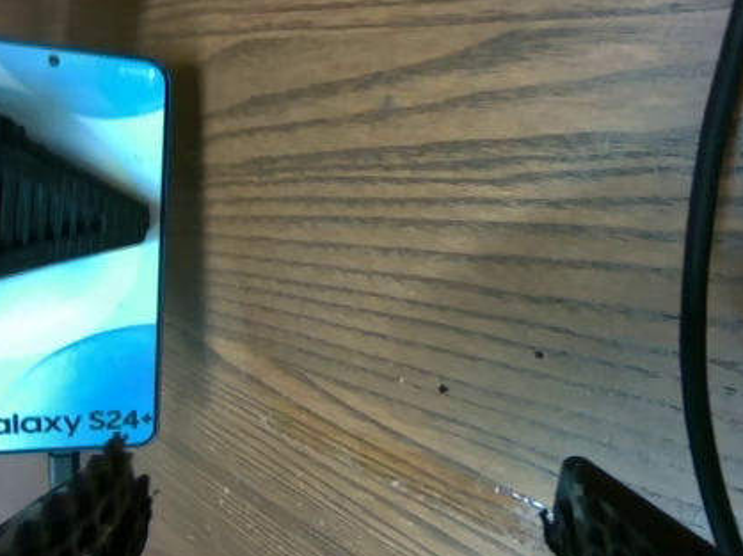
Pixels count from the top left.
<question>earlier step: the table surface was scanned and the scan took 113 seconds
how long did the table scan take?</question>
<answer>the table scan took 113 seconds.</answer>
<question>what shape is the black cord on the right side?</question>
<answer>it's long and thin with a gentle curve.</answer>
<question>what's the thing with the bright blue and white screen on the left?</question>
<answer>it's a samsung galaxy s24+ phone.</answer>
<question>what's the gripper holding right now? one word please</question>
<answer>nothing</answer>
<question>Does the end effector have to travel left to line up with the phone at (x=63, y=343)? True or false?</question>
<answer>true</answer>
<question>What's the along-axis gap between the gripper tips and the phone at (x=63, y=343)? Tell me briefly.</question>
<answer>About 113 mm.</answer>
